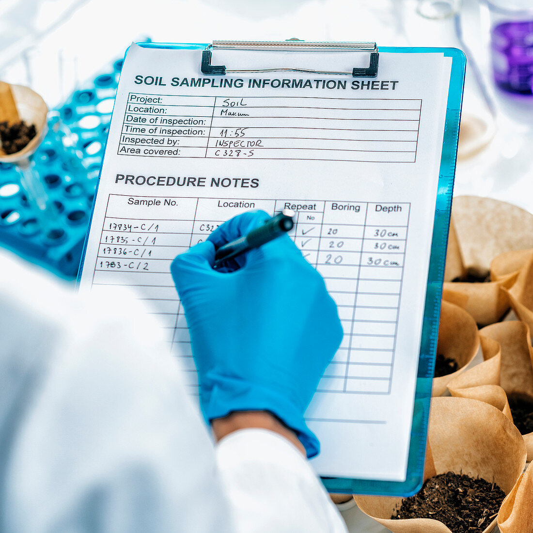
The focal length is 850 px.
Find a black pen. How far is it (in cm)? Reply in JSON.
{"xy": [256, 236], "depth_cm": 50.3}
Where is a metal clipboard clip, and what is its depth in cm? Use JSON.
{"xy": [291, 47], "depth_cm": 60.5}
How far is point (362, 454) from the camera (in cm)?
51.6
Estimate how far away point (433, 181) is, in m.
0.556
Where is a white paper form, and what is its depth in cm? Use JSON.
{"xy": [307, 173], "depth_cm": 57.4}
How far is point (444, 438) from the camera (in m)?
0.609
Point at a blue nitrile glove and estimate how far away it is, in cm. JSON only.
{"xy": [258, 326], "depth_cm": 50.1}
